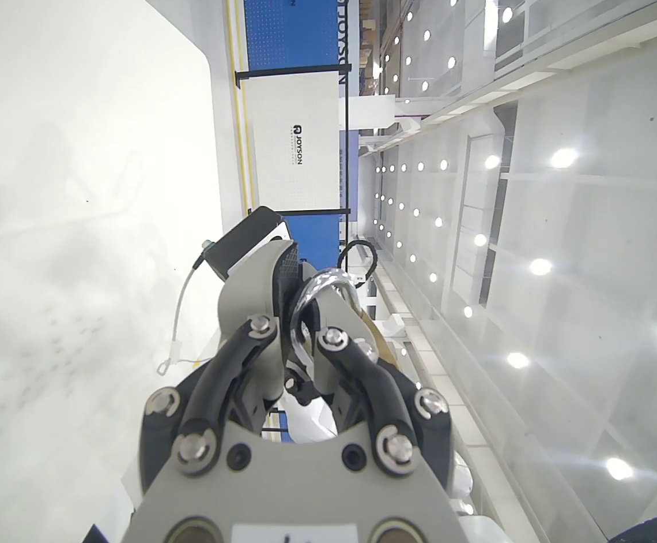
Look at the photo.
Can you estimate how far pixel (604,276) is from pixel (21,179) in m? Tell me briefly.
Somewhere around 8.57 m.
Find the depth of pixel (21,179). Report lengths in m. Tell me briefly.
Pixel (21,179) sits about 0.19 m away.
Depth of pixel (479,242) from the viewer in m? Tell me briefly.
Pixel (479,242) sits about 9.15 m away.
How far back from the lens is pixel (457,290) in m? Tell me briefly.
9.82 m from the camera.
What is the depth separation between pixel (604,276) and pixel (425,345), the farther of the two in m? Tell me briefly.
by 4.06 m
